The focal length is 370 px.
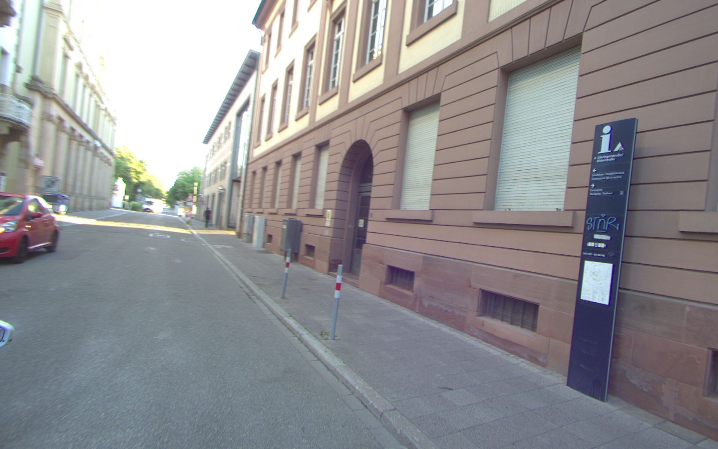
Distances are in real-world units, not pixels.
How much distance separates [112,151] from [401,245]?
2076 inches

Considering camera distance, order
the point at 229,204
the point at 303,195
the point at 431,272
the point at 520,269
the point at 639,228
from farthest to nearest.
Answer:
the point at 229,204, the point at 303,195, the point at 431,272, the point at 520,269, the point at 639,228

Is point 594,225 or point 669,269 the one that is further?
point 594,225

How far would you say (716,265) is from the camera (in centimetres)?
332

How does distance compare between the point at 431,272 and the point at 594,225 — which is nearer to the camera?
the point at 594,225

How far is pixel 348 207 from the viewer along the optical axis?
11075 millimetres

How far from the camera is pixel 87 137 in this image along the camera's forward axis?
109ft

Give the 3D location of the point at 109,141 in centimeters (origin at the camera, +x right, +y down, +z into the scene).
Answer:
(-3081, -1090, 4522)

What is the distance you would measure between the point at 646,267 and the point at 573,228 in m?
0.86

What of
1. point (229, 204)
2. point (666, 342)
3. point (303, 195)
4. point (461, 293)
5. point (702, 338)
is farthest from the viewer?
point (229, 204)

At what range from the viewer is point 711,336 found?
3.26 metres

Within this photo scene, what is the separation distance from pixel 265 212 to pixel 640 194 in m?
16.6

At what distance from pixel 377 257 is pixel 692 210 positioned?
567cm

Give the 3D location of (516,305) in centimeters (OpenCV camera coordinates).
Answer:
(227, 99, 537)

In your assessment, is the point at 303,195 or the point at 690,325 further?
the point at 303,195

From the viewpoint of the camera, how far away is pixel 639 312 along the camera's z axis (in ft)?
12.4

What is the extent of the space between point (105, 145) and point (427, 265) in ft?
151

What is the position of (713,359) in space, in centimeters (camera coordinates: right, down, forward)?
(311, 106, 326)

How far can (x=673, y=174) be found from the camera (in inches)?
144

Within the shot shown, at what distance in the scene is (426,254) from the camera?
698 centimetres

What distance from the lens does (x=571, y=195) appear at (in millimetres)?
4578

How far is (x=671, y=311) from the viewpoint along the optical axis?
140 inches

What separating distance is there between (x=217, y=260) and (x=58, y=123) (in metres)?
20.6
